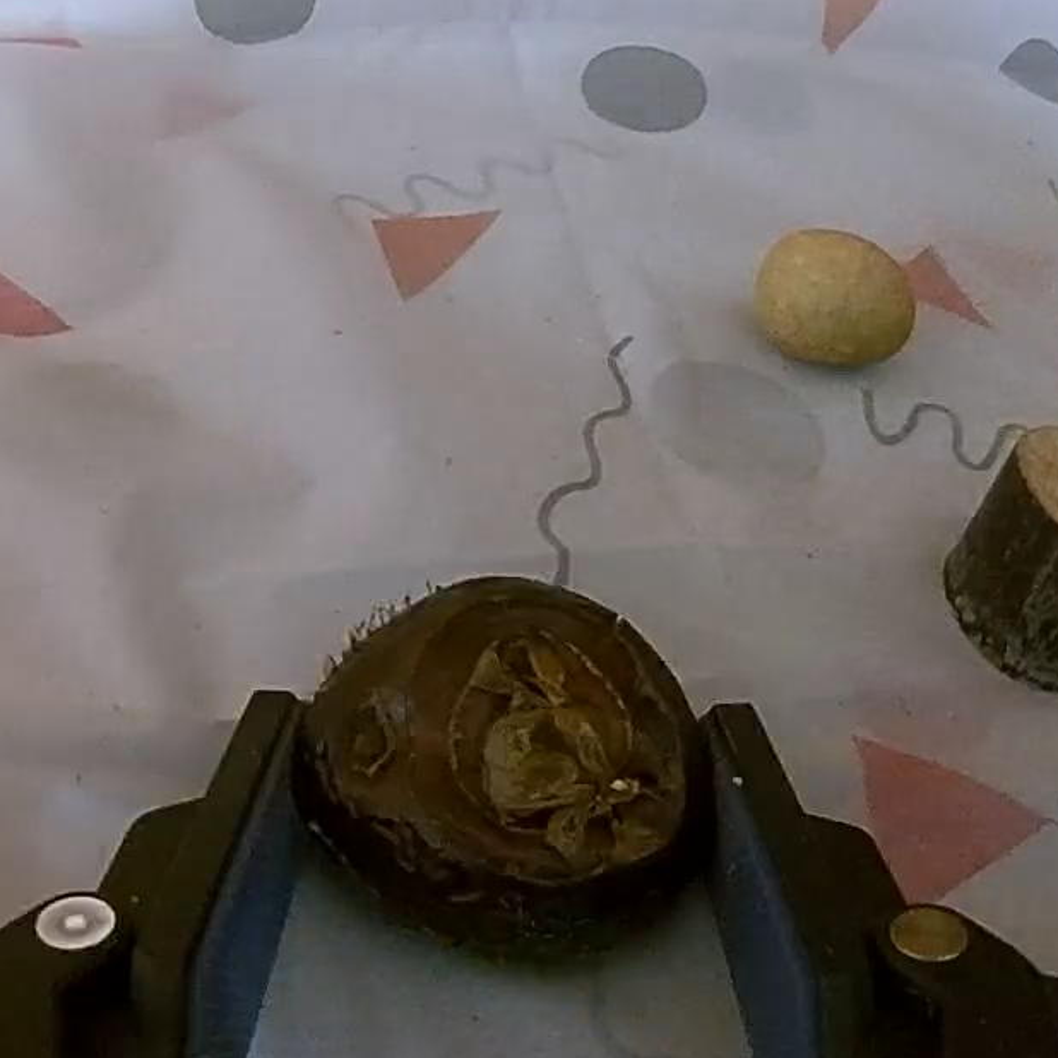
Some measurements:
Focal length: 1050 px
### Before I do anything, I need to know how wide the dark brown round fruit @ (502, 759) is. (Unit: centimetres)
~4.3 centimetres

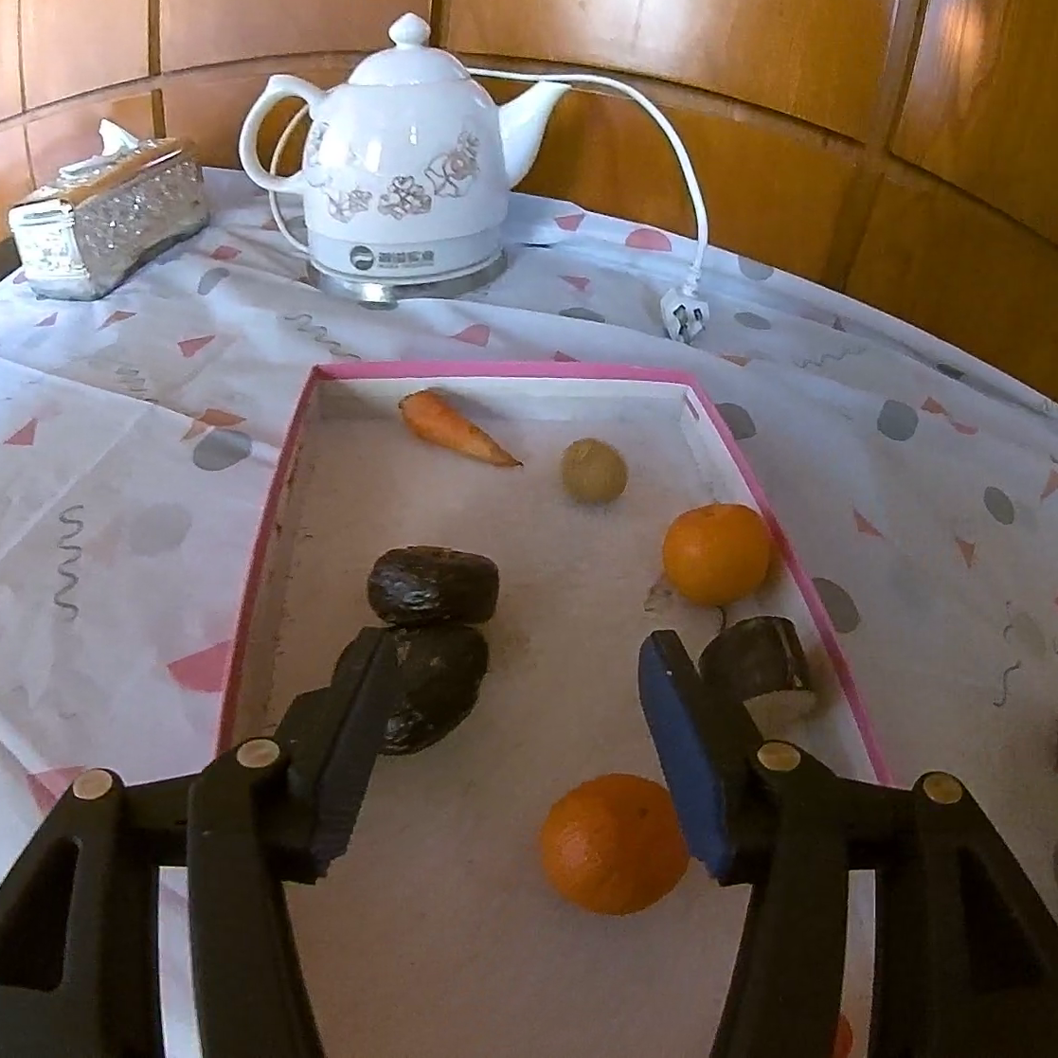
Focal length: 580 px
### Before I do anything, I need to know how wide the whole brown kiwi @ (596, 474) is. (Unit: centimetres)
~2.8 centimetres

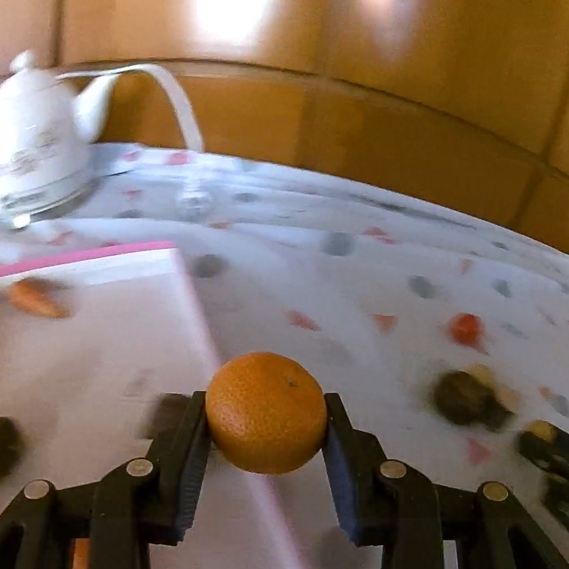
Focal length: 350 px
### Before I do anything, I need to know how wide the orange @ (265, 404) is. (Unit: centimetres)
~3.7 centimetres

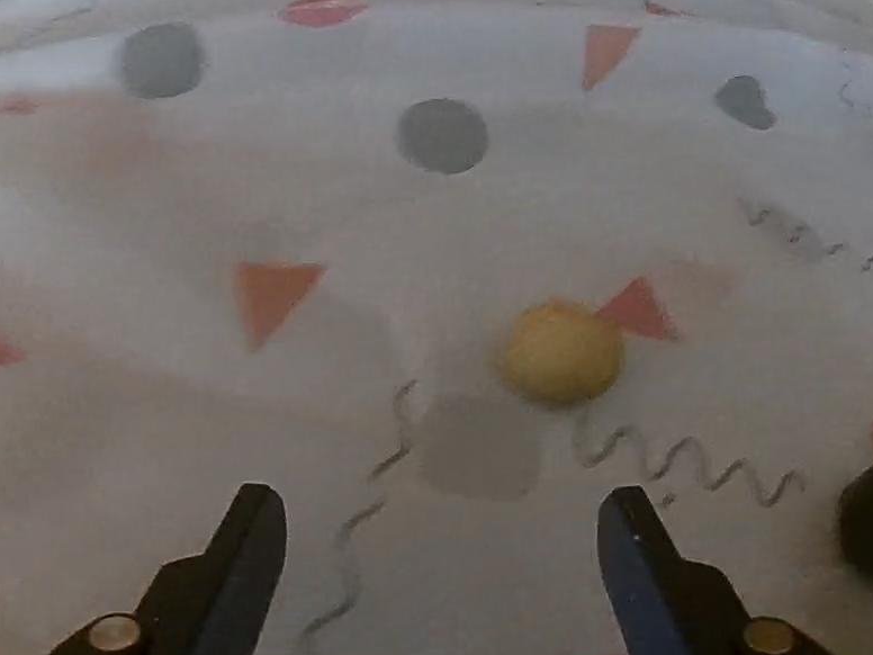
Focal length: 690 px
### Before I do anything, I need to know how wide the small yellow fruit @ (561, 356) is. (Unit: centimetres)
~2.9 centimetres

